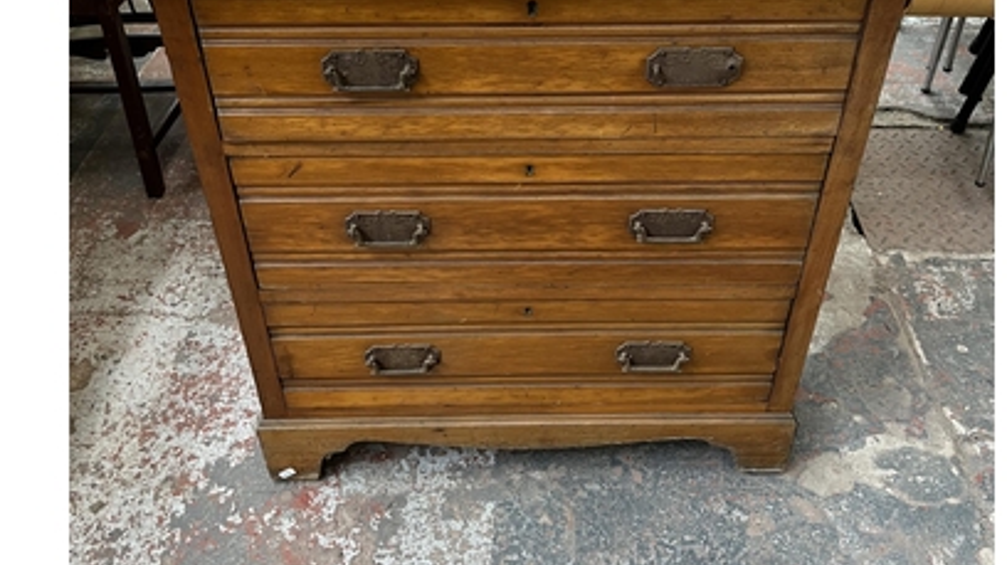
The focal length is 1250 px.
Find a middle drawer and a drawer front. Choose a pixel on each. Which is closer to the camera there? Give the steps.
Middle drawer: at (529, 225), depth ≈ 158.0 cm
Drawer front: at (539, 1), depth ≈ 139.2 cm
Compare the depths: 139.2 < 158.0
Closer to the camera: drawer front
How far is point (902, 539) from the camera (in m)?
1.78
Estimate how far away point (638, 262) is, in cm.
162.2
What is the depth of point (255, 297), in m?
1.64
